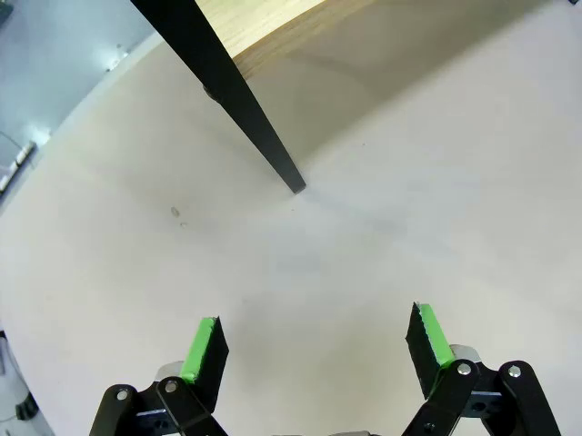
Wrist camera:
**Question:** Where along the depth axis is the spot at pixel 539,400, counting from the camera?
**Answer:** about 6.9 cm

**Question:** In this photo, does the spot at pixel 567,323 lie less than 9 cm from the point the shot was taken from? (yes/no)
**Answer:** no

**Question:** Depth estimate for the spot at pixel 502,301, please.
**Answer:** about 22.3 cm

**Question:** From the camera, how far is the spot at pixel 207,290?
**Answer:** about 25.2 cm

**Question:** Tell me the distance from the viewpoint to the spot at pixel 175,240.
**Answer:** about 25.8 cm

**Question:** depth of the spot at pixel 198,351
**Answer:** about 11.0 cm

**Question:** From the camera, how far is the spot at pixel 371,204?
**Answer:** about 24.2 cm

